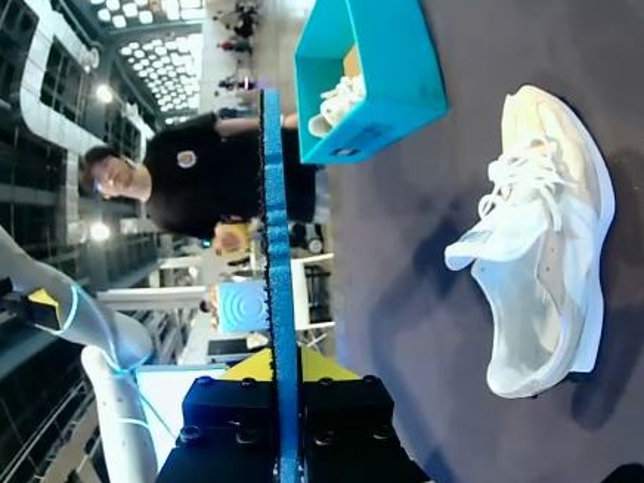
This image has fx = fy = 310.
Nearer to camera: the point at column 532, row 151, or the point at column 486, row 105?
point at column 532, row 151
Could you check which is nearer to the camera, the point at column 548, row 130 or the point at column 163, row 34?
point at column 548, row 130
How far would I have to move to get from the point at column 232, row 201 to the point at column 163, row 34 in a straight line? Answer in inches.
291.5
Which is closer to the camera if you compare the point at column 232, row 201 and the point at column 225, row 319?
point at column 232, row 201
